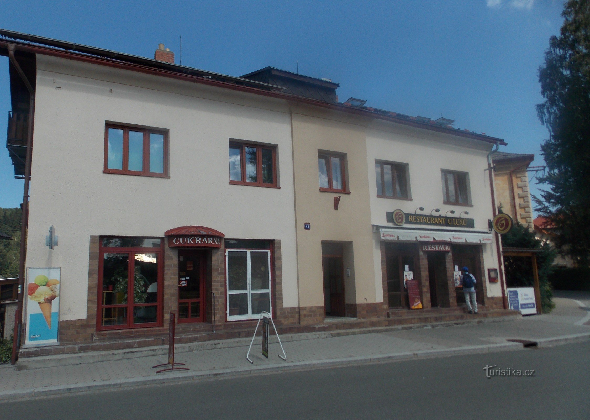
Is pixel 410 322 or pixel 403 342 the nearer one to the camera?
pixel 403 342

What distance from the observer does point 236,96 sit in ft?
43.0

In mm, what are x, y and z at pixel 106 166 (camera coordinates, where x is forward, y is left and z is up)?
(11133, 4747, 1108)

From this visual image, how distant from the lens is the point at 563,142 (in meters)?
21.7

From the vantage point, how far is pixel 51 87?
10617 millimetres

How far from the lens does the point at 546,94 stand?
21984 millimetres

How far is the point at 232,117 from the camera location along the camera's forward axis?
42.7 feet

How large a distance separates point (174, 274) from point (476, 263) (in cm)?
1238

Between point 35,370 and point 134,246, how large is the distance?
3480 mm

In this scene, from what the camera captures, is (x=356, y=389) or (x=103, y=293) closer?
(x=356, y=389)

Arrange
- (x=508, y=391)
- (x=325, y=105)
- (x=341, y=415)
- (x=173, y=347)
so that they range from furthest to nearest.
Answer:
(x=325, y=105) → (x=173, y=347) → (x=508, y=391) → (x=341, y=415)

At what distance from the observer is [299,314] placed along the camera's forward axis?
13.1m

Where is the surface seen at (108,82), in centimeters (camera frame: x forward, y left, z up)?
(1131, 479, 326)

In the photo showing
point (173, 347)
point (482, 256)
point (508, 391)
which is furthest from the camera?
point (482, 256)

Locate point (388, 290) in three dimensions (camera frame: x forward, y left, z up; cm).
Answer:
(1563, -330, -284)

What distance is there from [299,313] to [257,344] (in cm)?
227

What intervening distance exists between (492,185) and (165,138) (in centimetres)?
1382

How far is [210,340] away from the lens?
11094mm

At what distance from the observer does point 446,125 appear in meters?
20.1

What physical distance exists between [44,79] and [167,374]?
7.50m

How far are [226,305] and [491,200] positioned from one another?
495 inches

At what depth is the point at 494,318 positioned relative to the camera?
16.6m

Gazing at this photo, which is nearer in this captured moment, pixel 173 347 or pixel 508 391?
pixel 508 391
